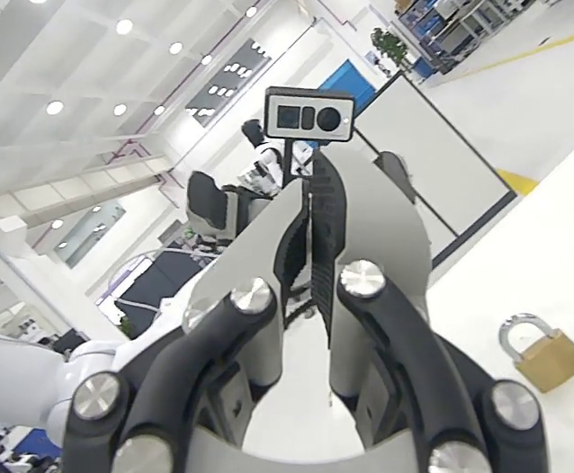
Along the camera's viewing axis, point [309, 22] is 6.76 meters out.
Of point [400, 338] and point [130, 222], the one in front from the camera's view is point [400, 338].
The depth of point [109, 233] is 7.21 meters.
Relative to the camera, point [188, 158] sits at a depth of 7.53 meters.
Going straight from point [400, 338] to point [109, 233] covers 7.71 meters.
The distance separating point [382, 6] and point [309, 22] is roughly 1.35 meters.
